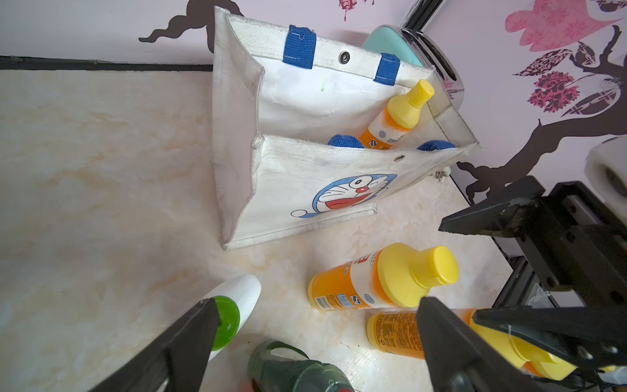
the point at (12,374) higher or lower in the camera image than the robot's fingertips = lower
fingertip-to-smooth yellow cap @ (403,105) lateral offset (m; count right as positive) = +0.130
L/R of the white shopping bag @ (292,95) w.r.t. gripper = left
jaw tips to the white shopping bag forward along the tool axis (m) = 0.247
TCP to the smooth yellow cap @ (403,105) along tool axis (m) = 0.276
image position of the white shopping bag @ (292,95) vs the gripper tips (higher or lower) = higher
